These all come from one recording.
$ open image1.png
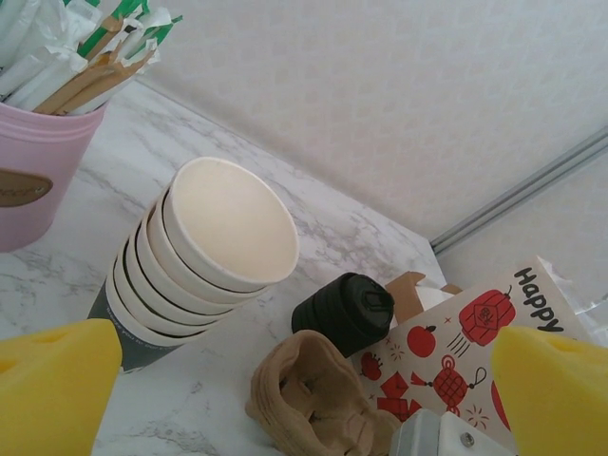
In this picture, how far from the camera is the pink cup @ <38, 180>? Roughly 25.5 cm
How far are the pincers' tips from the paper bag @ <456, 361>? Roughly 36.7 cm
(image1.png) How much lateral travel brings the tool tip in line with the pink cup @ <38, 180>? Left: 18.7 cm
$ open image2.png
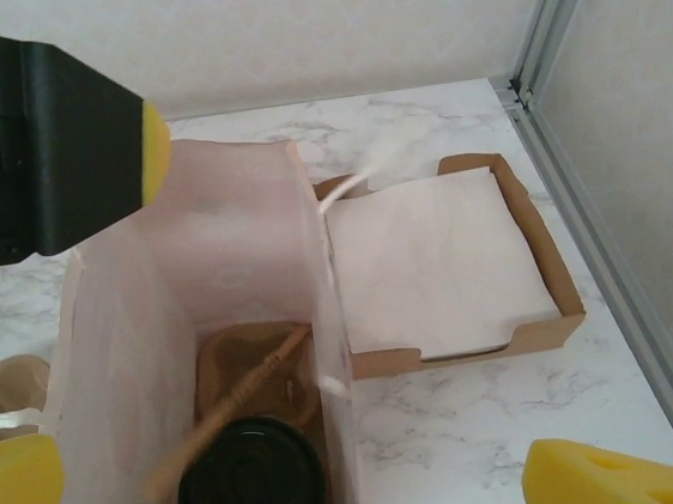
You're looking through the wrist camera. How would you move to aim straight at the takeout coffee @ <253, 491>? Left: 2.3 cm / down: 15.2 cm
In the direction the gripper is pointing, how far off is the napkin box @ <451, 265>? Roughly 36.2 cm
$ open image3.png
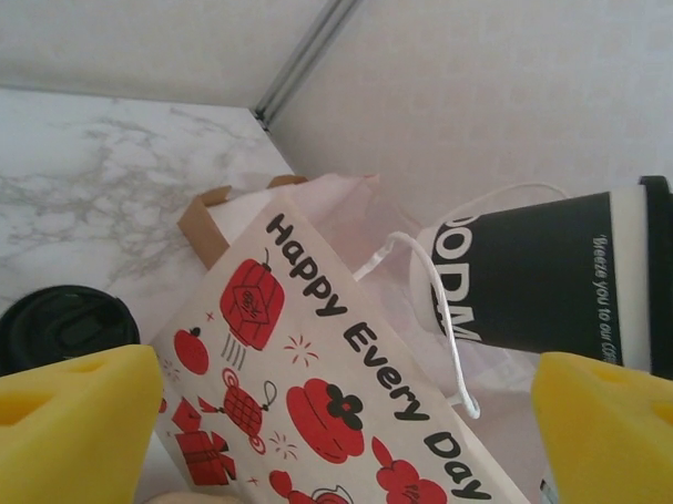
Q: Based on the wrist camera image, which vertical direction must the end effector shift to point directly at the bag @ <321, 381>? Down
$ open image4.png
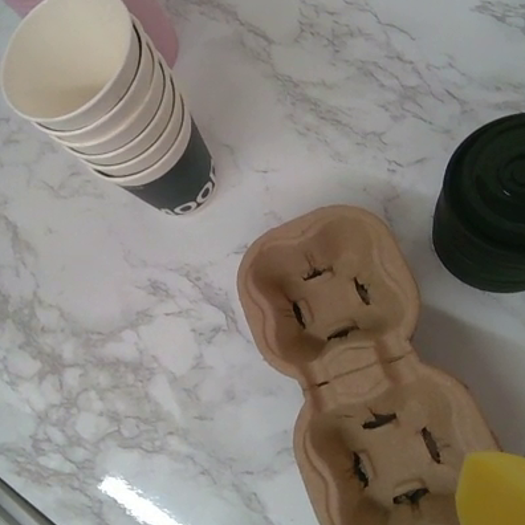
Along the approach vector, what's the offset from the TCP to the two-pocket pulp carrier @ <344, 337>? Roughly 23.0 cm
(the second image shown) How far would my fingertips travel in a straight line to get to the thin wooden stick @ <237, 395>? Roughly 34.1 cm
